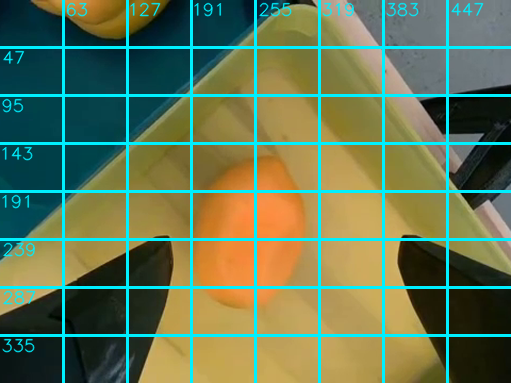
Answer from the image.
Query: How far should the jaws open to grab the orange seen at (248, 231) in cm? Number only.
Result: 5.1
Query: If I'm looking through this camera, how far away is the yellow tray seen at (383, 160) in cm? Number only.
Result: 19.6
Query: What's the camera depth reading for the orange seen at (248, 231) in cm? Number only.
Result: 15.2
